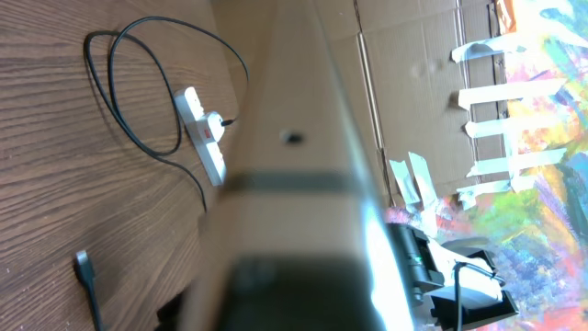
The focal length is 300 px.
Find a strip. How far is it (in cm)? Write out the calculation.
Location: (509, 91)
Opposite edges: (457, 100), (561, 86)
Size in pixels = √((561 - 457)² + (100 - 86)²) = 105 px
True size ≈ 33.2 cm
Depth = focal length · true size / size in pixels = 300 · 33.2 / 105 = 94.9 cm
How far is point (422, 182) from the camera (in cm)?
105.4
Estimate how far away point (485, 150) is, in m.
1.014
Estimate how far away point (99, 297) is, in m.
0.287
